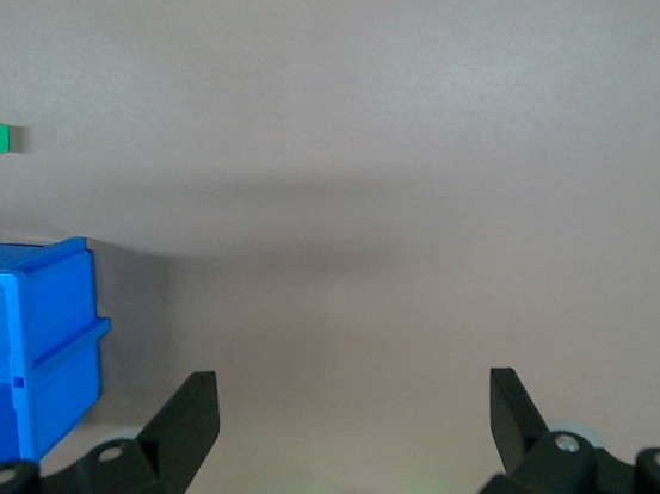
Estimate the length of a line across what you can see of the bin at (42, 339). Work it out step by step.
Actual size ≈ 24.9 cm
Opposite edges: (55, 244), (55, 445)
Apparent size = 445 − 244 = 201 px
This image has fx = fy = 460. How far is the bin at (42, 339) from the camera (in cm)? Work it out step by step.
Distance = focal length × actual size ÷ apparent size = 460 × 24.9 ÷ 201 = 57.0 cm
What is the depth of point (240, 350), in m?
0.645
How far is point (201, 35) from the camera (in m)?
0.562
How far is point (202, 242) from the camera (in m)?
0.617
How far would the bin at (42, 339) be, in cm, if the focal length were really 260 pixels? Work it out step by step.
Distance = focal length × actual size ÷ apparent size = 260 × 24.9 ÷ 201 = 32.2 cm
